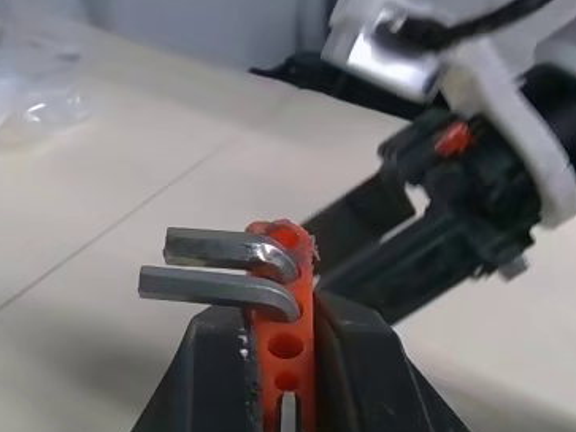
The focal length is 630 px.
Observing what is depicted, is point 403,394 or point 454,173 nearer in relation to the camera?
point 403,394

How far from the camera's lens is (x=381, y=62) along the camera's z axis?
206mm

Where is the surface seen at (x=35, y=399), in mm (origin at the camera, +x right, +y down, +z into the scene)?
(-112, 82, 264)

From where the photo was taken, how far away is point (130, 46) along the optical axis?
784 millimetres

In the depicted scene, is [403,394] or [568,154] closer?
[403,394]

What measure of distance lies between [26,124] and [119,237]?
0.19 m

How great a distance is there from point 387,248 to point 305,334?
127 mm

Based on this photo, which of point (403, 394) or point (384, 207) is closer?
point (403, 394)

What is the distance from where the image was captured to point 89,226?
40.1 centimetres

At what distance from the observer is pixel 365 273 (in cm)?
20.2

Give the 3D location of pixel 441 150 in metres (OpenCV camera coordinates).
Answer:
(0.049, -0.021, 0.209)

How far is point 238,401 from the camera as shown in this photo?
0.07 metres

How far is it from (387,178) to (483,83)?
4.3cm

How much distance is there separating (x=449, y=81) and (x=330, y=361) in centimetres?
15.6

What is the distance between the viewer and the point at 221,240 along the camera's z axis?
0.09 metres

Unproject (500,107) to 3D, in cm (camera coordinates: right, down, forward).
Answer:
(6.6, -3.4, 20.6)

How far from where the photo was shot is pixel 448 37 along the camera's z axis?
207 millimetres

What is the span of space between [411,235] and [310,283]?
0.12 meters

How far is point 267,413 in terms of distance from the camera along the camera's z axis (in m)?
0.07

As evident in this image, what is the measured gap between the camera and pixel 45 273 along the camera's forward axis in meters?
0.35
